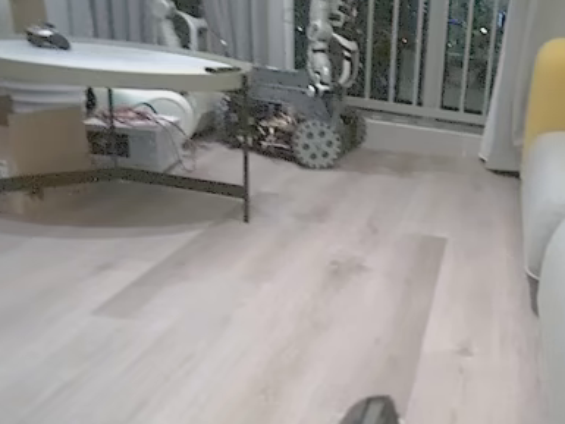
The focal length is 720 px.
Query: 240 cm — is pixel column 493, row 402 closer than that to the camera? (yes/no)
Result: yes
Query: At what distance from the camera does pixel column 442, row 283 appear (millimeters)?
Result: approximately 2039 mm
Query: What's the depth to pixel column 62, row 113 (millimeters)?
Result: approximately 2608 mm
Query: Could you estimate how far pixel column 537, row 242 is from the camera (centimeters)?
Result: approximately 177 cm
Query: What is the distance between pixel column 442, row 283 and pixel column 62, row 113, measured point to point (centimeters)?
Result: approximately 129 cm
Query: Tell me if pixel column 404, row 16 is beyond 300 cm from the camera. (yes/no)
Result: yes
